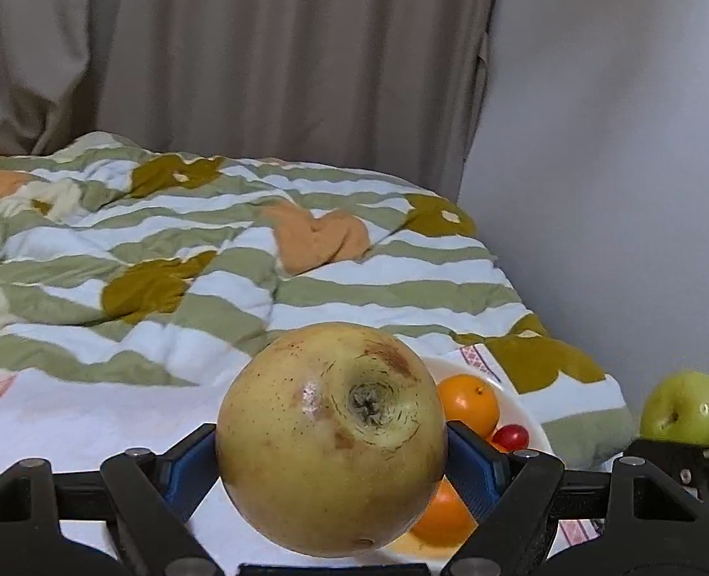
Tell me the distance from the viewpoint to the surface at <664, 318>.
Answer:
Roughly 74.5 cm.
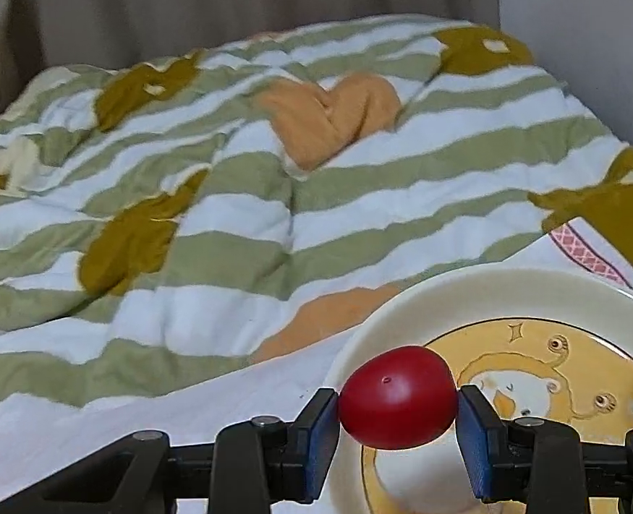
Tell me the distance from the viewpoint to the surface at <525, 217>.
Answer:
Roughly 53.6 cm.
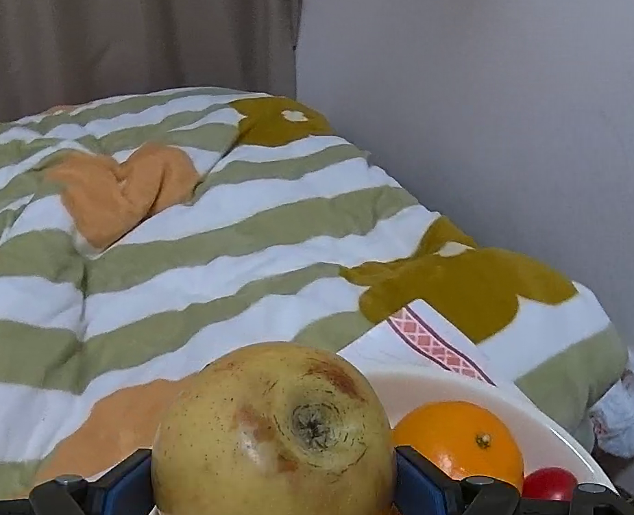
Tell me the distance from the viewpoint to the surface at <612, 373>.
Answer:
Roughly 44.7 cm.
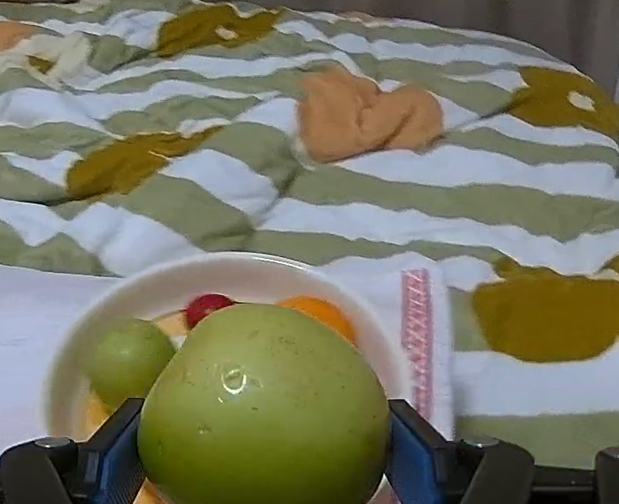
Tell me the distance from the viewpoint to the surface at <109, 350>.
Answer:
Roughly 32.5 cm.
